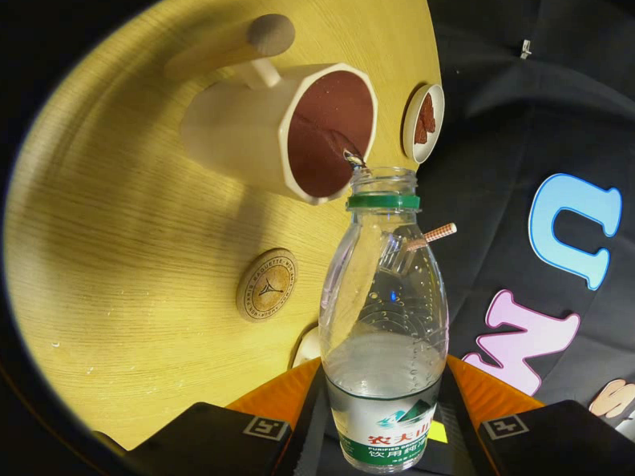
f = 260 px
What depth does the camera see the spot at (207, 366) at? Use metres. 0.229
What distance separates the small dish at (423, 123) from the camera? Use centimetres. 47.1
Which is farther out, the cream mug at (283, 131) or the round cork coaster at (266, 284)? round cork coaster
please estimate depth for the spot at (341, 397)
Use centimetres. 10.1
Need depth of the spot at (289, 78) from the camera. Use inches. 4.0
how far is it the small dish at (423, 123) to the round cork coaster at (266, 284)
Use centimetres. 47.0
